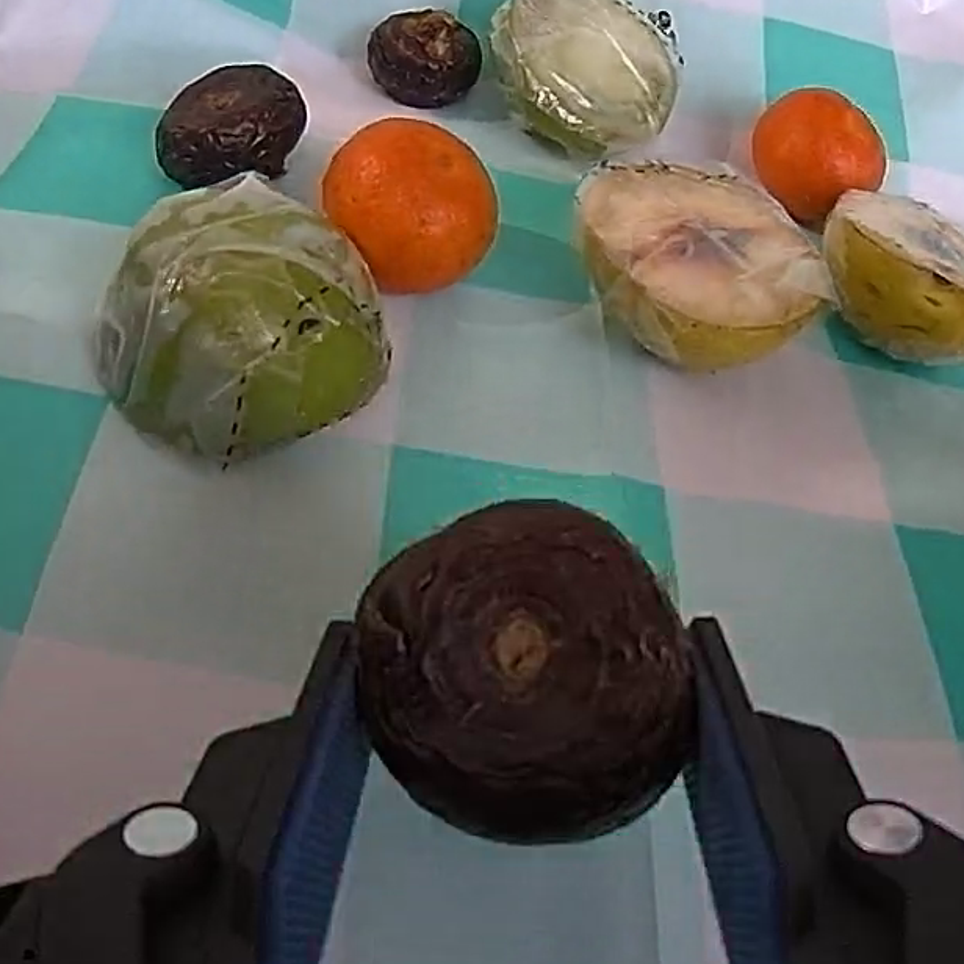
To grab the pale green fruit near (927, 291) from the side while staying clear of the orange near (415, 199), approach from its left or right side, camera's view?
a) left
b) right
b)
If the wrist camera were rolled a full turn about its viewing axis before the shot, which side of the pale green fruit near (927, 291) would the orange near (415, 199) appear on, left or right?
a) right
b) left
b)
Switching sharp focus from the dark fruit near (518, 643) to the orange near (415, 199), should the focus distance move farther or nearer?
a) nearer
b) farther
b)
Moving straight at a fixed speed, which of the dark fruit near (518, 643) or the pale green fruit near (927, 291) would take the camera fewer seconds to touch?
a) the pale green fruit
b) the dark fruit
b)
